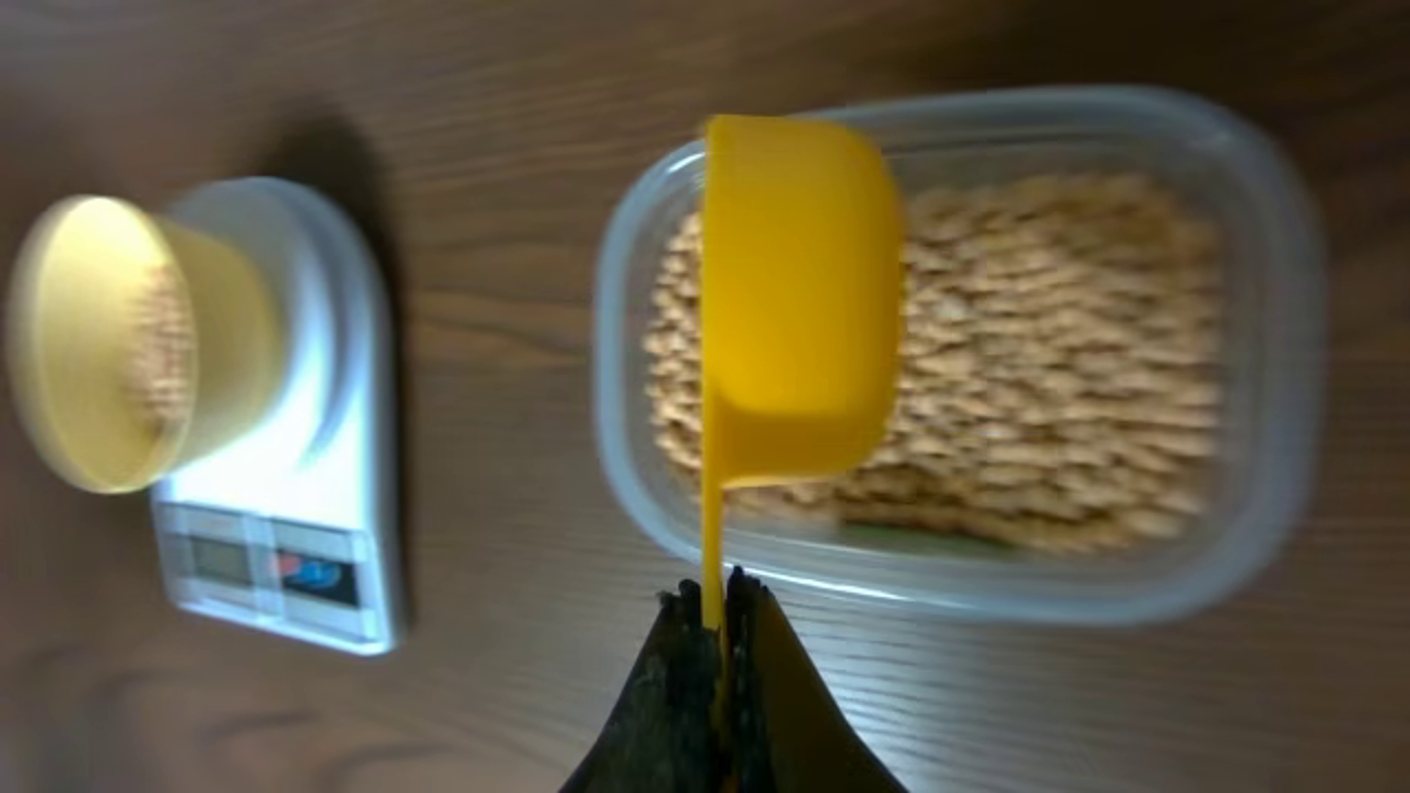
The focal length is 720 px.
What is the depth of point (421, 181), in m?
0.322
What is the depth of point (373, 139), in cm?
33.3
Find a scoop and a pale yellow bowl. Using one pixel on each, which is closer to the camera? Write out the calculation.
Scoop: pixel (800, 256), depth ≈ 9.7 cm
Pale yellow bowl: pixel (95, 245), depth ≈ 30.2 cm
Depths: 9.7 < 30.2
Answer: scoop
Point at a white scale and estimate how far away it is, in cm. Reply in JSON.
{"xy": [276, 509], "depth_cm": 34.2}
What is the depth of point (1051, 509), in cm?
17.5
